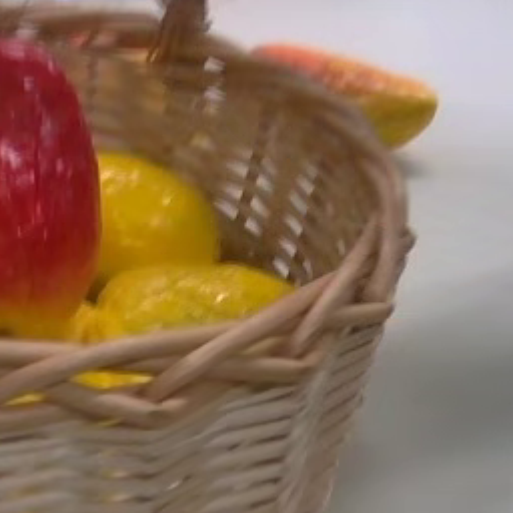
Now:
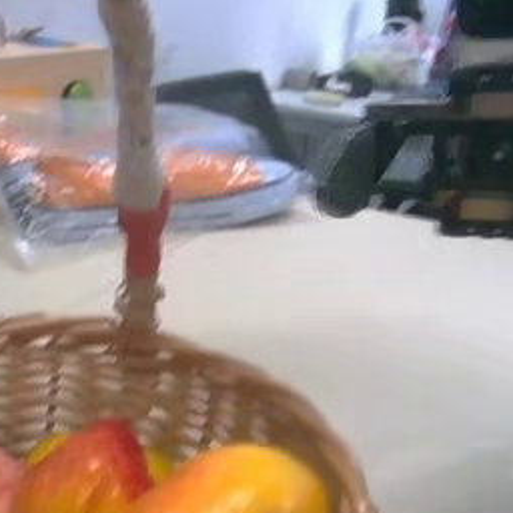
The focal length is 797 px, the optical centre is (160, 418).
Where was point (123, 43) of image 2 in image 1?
out of view
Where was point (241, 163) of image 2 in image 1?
out of view
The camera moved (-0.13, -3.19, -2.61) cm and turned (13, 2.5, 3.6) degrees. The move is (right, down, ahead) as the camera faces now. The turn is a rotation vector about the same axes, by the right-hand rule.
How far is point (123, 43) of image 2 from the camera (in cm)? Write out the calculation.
In image 1: out of view, so can't triangulate
Depth ≈ 22.4 cm
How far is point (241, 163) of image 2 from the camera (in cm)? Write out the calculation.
In image 1: out of view, so can't triangulate
Depth ≈ 76.6 cm
